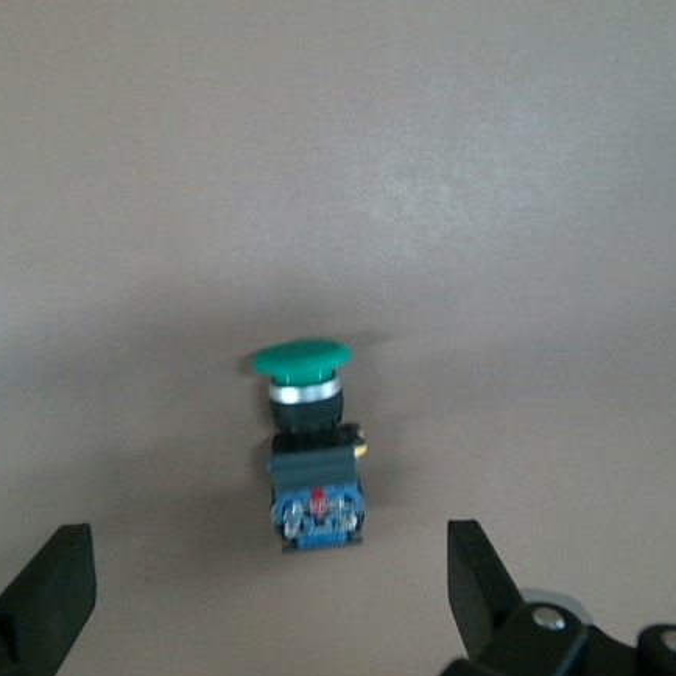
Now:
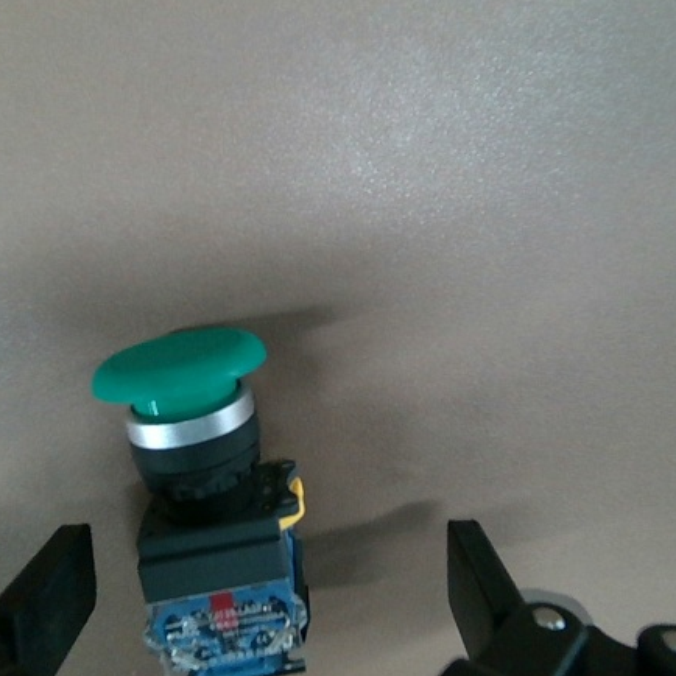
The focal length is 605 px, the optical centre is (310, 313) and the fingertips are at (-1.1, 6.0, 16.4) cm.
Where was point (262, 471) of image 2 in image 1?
[340, 427]
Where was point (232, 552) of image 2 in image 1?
[324, 466]
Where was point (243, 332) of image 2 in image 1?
[332, 342]
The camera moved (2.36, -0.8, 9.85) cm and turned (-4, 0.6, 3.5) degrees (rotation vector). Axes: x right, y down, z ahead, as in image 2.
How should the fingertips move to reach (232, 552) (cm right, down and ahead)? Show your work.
Match in image 1: (324, 466)
Lens distortion: small
Without the rotation = (324, 466) rotated by (4, -0.6, -3.5) degrees = (325, 421)
Parallax in y = 421 - 552 = -131 px
Pixels from centre = 421 - 313 = 108 px
Depth = (focal length · move down - pixels from centre · move ahead) / parallax = (605 · (-0.8) - 108 · 9.85) / (-131) = (-484 - 1063.8) / (-131) = -1547.8 / (-131) = 11.8 cm
Right of the camera = (x - centre x) · depth / focal length = (232 - 310) · 11.8 / 605 = -1.5 cm
Down from the camera = (y - centre y) · depth / focal length = (552 - 313) · 11.8 / 605 = 4.7 cm
From the fingertips = (right, down, depth) - fingertips = (-1.5, 4.7, 11.8) - (-1.1, 6.0, 16.4) = (-0.4, -1.3, -4.6) cm
Between the fingers? no
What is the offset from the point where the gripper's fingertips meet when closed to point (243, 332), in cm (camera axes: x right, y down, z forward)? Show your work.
Match in image 1: (332, 342)
Lens distortion: small
Without the rotation = (332, 342) rotated by (4, -0.6, -3.5) degrees = (326, 299)
Parallax in x = 326 - 243 = 83 px
Pixels from centre = 326 - 310 = 16 px
Depth = (focal length · move right - pixels from centre · move ahead) / parallax = (605 · 2.36 - 16 · 9.85) / 83 = (1427.8 - 157.6) / 83 = 1270.2 / 83 = 15.3 cm
Right of the camera = (x - centre x) · depth / focal length = (243 - 310) · 15.3 / 605 = -1.7 cm
Down from the camera = (y - centre y) · depth / focal length = (332 - 313) · 15.3 / 605 = 0.5 cm
From the fingertips = (right, down, depth) - fingertips = (-1.7, 0.5, 15.3) - (-1.1, 6.0, 16.4) = (-0.6, -5.5, -1.1) cm
Between the fingers? no
